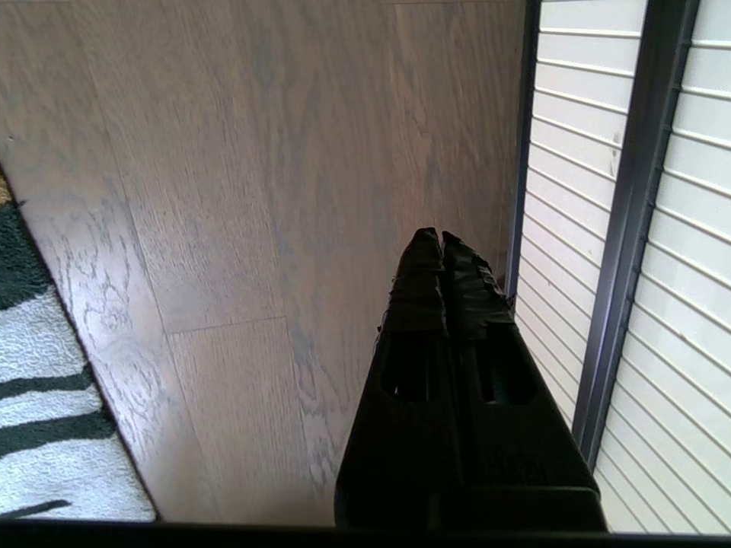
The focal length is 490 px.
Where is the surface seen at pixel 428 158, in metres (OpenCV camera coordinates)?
(0.067, -0.121, 0.517)

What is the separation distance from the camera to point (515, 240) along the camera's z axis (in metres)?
0.46

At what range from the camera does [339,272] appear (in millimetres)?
558

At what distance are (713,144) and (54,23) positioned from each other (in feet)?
1.55

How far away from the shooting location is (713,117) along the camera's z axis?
0.22 metres

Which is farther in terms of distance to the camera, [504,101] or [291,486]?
[291,486]

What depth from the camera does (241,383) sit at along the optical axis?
0.60 meters

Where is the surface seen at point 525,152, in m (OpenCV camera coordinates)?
(0.141, -0.107, 0.426)

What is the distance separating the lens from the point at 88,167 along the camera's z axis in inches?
18.07

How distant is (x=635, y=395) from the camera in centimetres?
31.0

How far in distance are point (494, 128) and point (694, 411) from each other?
0.35 meters

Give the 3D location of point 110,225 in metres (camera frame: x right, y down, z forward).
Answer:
(-0.243, -0.046, 0.485)

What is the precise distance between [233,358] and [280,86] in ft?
1.01

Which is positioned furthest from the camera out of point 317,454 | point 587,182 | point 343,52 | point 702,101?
point 317,454

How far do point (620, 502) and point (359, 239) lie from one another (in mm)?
344

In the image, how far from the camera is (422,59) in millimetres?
471

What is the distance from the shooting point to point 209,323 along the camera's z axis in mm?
553

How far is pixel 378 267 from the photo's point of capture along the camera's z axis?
0.57 meters

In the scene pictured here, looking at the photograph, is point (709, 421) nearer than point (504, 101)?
Yes

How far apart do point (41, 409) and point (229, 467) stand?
8.96 inches

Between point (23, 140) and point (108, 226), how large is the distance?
3.78 inches

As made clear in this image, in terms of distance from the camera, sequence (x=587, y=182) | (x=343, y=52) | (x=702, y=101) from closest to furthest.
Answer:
(x=702, y=101) → (x=587, y=182) → (x=343, y=52)

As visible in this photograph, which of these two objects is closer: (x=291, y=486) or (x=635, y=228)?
(x=635, y=228)
